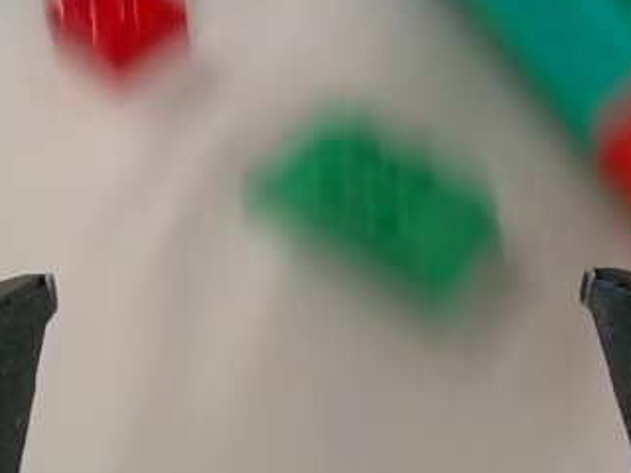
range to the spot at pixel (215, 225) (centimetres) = 22.1
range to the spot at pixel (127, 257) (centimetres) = 21.6
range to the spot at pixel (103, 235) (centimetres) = 21.9
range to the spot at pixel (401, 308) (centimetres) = 20.4
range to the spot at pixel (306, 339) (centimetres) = 20.0
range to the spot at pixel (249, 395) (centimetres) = 19.2
